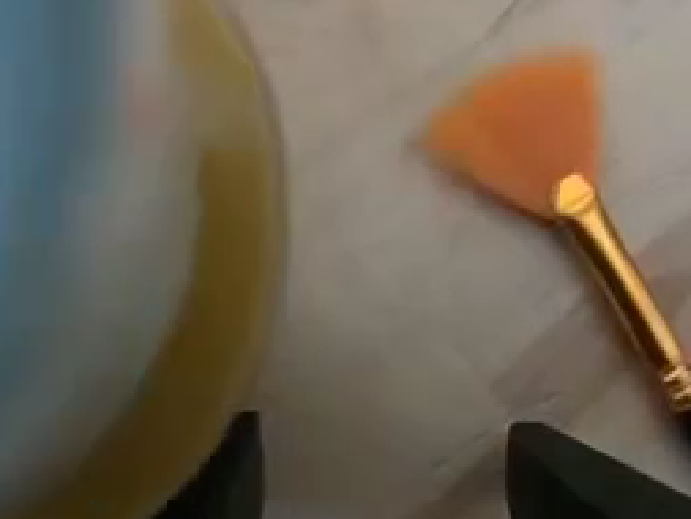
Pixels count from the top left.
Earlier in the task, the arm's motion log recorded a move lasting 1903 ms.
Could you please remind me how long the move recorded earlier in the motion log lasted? The recorded move lasted 1903 ms.
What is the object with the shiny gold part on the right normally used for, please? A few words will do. Applying paint or makeup
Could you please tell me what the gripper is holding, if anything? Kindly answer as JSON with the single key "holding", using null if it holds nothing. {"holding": null}
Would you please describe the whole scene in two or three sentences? A fan-shaped brush with orange bristles and a gold metal ferrule lies on a greyish surface with faint markings. On the left is a large, blurry, curved object in blue, whitish and yellow-brown tones. The dark tips of the gripper show along the bottom edge.
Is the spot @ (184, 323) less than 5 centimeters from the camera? No
